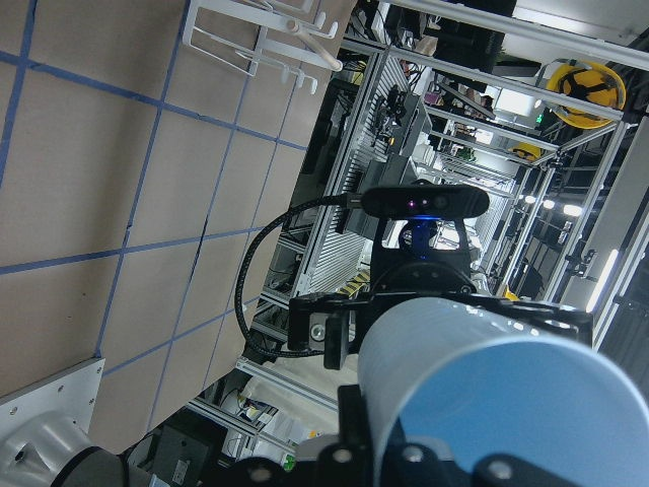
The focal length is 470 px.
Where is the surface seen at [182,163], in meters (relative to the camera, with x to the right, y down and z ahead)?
(-0.263, -0.139, 0.824)

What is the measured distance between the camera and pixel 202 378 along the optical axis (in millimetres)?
1288

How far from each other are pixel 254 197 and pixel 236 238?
111mm

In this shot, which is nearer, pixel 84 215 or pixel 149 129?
pixel 84 215

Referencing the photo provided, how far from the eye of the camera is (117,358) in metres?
0.852

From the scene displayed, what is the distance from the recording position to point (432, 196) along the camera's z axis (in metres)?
0.318

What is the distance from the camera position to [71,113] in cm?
56.4

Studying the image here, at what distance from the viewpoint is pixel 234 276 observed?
1.238 meters

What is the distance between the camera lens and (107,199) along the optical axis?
67.8cm

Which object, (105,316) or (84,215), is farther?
(105,316)

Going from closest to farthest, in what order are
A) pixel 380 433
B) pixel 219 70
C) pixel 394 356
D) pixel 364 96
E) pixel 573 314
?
pixel 380 433 < pixel 394 356 < pixel 573 314 < pixel 219 70 < pixel 364 96

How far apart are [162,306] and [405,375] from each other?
0.893 m

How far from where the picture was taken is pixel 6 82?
1.557 feet

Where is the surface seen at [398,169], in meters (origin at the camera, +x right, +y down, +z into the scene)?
(0.314, -0.356, 2.290)

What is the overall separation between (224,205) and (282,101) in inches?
11.48

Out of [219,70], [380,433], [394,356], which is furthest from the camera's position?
[219,70]

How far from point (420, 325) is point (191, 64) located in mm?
714

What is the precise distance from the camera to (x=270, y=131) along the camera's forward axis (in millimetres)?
1114

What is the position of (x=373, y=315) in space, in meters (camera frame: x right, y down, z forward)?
(0.021, 0.037, 0.245)

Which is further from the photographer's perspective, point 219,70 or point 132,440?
point 132,440

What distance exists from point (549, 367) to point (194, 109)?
2.466ft

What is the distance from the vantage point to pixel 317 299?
0.262 meters

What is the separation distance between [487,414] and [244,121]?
0.888 meters
